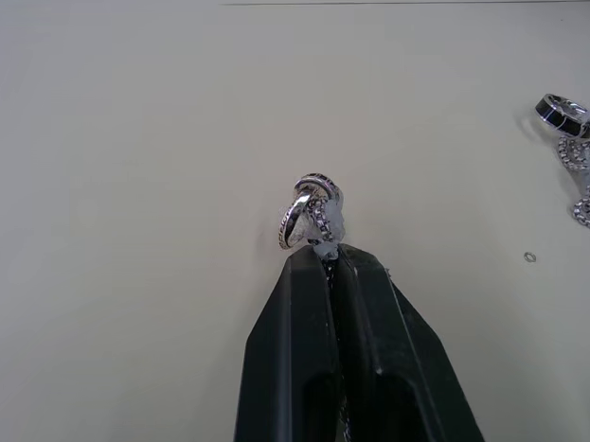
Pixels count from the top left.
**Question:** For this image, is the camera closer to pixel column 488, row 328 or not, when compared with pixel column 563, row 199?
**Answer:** yes

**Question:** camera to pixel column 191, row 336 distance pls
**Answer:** Estimated at 3.6 in.

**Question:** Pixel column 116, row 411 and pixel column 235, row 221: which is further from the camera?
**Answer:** Pixel column 235, row 221, by depth.

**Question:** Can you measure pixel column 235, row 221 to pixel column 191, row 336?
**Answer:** About 1.4 in.

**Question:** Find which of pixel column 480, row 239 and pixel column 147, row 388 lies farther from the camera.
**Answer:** Pixel column 480, row 239, I'd say.

